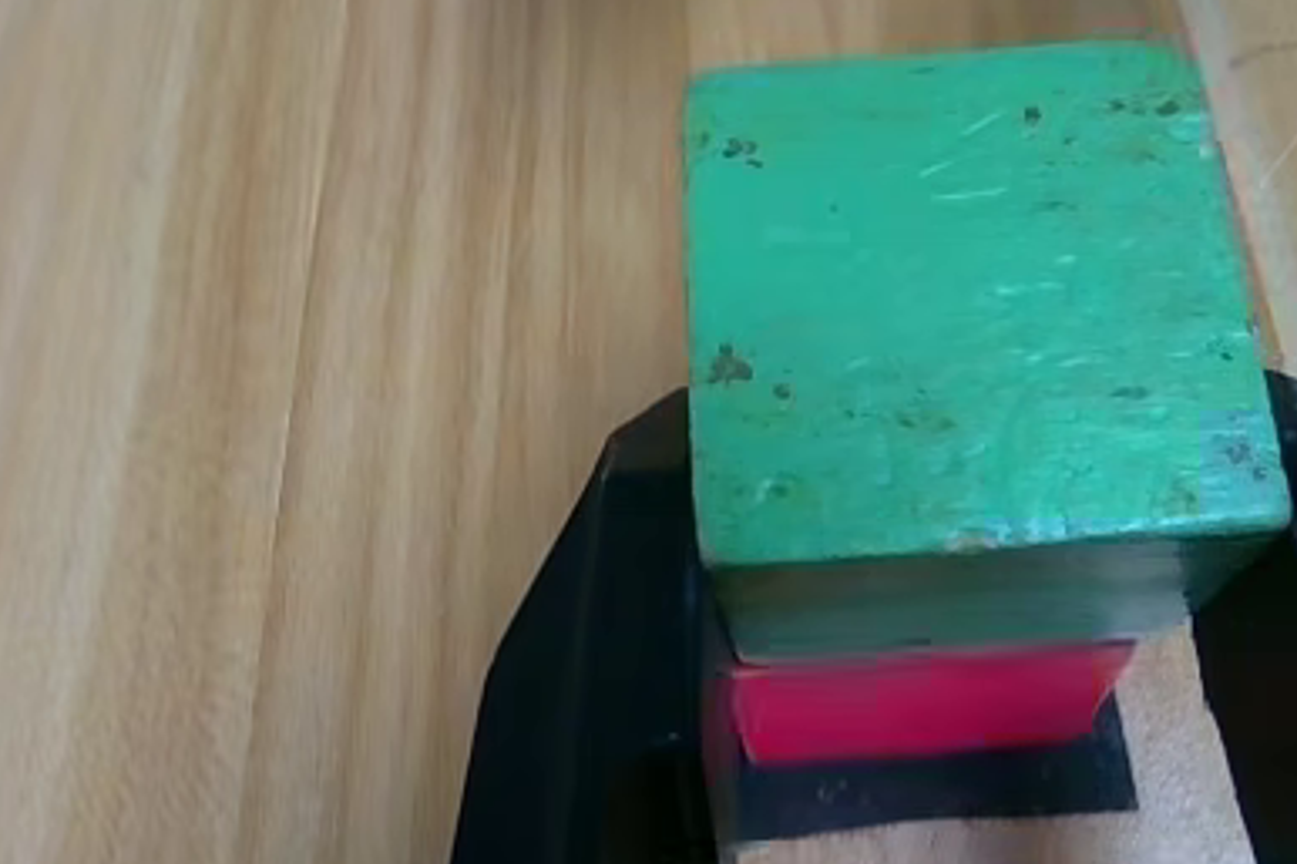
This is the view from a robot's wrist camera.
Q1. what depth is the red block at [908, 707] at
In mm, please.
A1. 131

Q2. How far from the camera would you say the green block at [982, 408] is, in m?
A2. 0.088

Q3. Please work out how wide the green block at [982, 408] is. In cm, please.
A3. 3.9

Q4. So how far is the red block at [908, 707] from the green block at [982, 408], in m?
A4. 0.053

